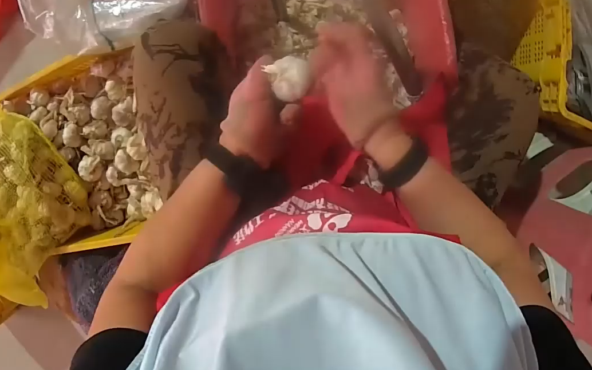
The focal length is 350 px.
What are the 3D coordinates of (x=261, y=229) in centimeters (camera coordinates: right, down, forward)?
(-3.3, 4.3, 33.8)

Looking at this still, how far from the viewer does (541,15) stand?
0.580 meters

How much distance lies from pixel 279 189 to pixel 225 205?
0.249ft

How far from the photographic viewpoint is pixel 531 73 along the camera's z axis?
64.2 centimetres

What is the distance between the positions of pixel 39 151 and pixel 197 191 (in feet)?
1.390

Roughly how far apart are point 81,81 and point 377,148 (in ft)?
1.903

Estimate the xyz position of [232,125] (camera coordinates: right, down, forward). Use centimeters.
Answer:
(-6.4, -6.1, 35.3)

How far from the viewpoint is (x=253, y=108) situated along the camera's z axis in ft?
1.155

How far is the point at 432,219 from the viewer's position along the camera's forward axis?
35.1 centimetres

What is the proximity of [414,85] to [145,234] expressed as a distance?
0.576m

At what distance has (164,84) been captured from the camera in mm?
350

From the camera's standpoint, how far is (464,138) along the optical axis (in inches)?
17.56

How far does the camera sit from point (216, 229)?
1.195 ft

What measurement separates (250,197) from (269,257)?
0.166 meters

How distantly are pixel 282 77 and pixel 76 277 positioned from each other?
1.896 feet

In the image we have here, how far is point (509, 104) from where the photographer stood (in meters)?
0.422

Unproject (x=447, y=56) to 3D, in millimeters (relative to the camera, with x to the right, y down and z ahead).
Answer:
(263, -215, 531)

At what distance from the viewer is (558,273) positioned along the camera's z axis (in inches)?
20.40
